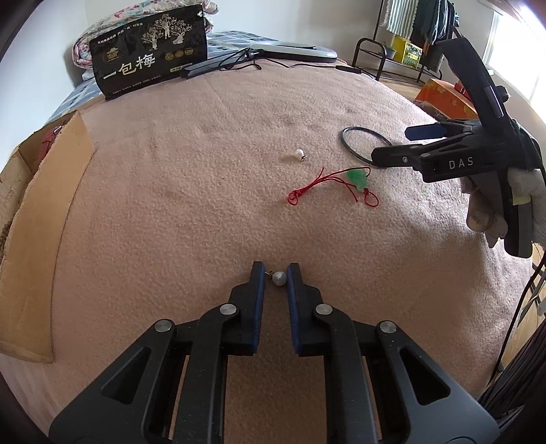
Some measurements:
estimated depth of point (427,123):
29.4 cm
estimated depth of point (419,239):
14.5 cm
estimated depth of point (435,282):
12.4 cm
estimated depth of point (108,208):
14.0 cm
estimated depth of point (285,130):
21.3 cm
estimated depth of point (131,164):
17.2 cm
